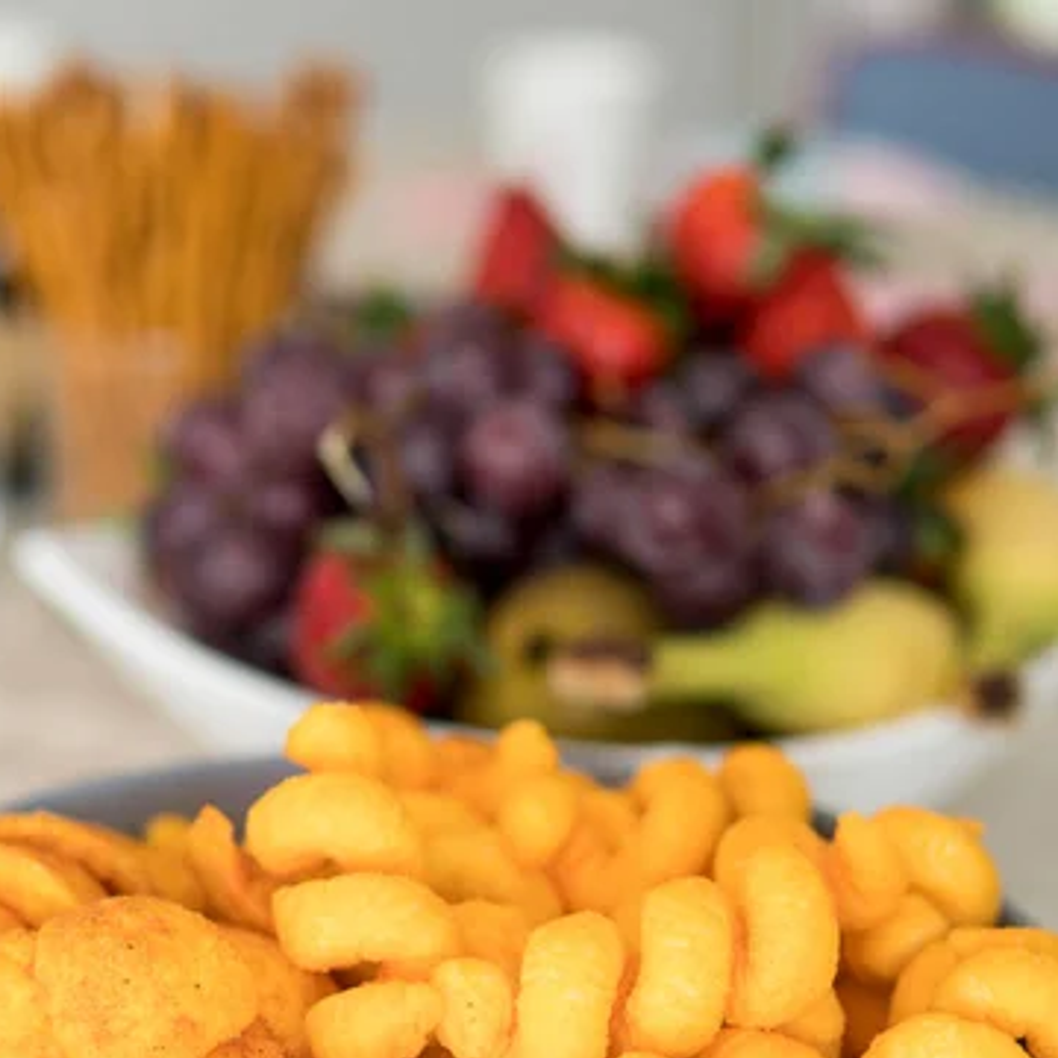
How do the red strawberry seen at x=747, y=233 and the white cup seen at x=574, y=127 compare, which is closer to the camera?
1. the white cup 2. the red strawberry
2.

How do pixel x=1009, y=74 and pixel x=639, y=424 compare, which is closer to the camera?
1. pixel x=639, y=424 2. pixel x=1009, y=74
1.

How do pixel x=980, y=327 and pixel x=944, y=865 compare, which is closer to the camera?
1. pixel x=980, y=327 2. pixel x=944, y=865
2.

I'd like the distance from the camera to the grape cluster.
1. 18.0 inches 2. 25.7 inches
2.

